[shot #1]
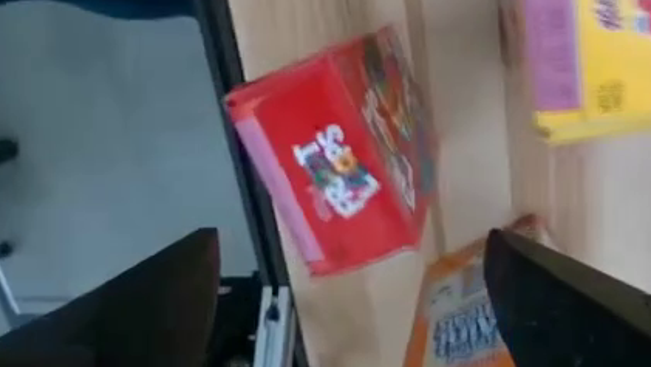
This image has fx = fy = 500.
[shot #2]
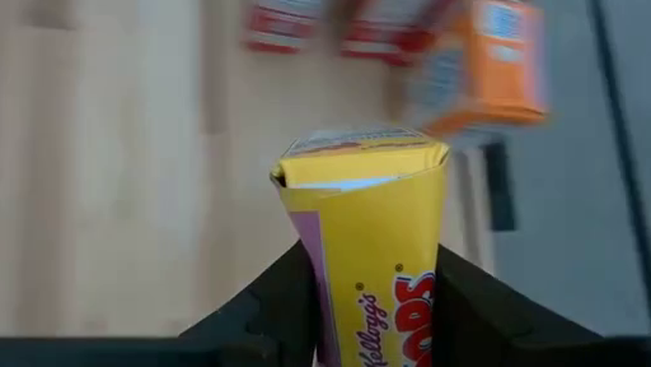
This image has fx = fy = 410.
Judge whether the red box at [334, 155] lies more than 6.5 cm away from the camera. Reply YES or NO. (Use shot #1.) YES
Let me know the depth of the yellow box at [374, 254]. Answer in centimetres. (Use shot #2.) 8.0
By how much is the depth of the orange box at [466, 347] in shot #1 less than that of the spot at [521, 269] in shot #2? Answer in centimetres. 118.8
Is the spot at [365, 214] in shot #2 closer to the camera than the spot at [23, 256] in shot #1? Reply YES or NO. YES
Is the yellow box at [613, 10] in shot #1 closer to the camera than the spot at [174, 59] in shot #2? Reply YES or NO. YES
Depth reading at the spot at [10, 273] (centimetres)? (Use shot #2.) 25.7
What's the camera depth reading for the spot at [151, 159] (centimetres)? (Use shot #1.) 124.6
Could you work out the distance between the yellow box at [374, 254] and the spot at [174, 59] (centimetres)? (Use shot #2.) 28.6
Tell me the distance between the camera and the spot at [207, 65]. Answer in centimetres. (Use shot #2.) 31.6
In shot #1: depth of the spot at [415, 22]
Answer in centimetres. 25.0
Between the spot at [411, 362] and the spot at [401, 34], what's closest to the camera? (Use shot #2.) spot at [411, 362]
